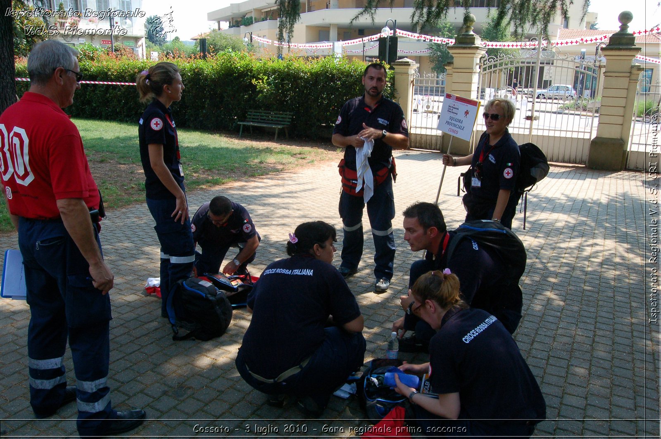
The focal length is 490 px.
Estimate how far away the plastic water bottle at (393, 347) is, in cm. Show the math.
Opposite edges: (395, 331), (391, 359)
Real size parallel to the image plane ≈ 20.4 cm
Size in pixels = √((395 − 391)² + (359 − 331)²) = 28 px
Depth = focal length × real size / size in pixels = 490 × 20.4 / 28 = 357.0 cm
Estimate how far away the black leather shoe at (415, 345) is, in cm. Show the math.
Opposite edges: (398, 344), (428, 344)
Real size parallel to the image plane ≈ 22.7 cm
Size in pixels = 428 − 398 = 30 px
Depth = focal length × real size / size in pixels = 490 × 22.7 / 30 = 370.8 cm
